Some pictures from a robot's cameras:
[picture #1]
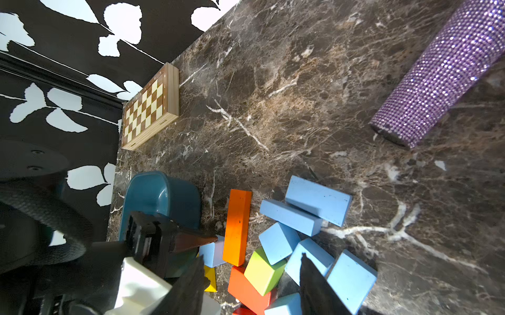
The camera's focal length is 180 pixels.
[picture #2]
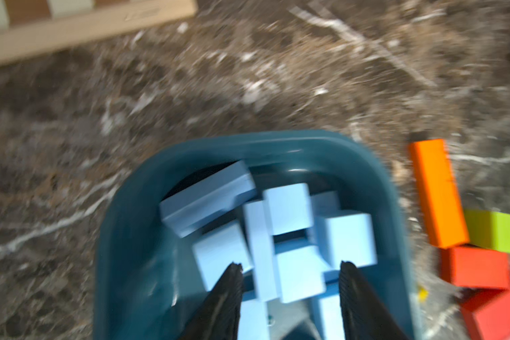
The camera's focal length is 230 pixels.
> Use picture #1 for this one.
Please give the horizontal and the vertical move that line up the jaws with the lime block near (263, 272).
right 1.4 centimeters / down 9.2 centimeters
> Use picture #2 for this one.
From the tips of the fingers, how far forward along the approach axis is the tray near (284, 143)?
about 6.3 centimeters
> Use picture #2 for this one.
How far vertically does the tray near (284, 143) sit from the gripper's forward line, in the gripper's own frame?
up 2.5 centimeters
